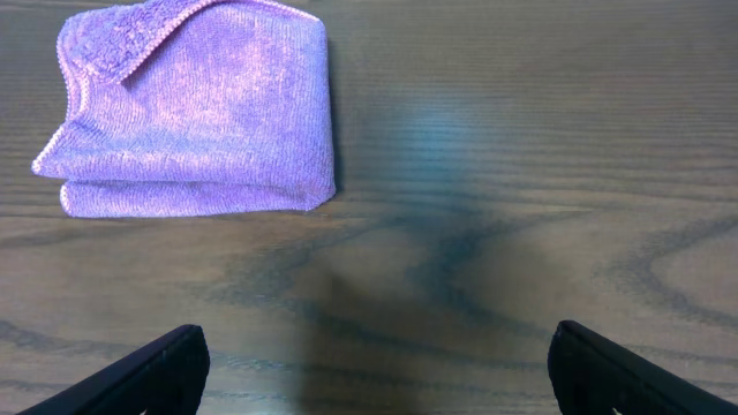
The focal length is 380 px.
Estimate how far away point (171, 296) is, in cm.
19.6
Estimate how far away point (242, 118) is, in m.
0.20
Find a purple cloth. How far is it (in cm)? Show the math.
Pixel: (190, 137)
Opposite edges: (67, 108), (329, 108)
Size in the image = 329 − 67 = 262 px
Actual size ≈ 14.6 cm
Distance from the camera = focal length × actual size / size in the image = 380 × 14.6 / 262 = 21.2 cm
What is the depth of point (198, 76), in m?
0.21
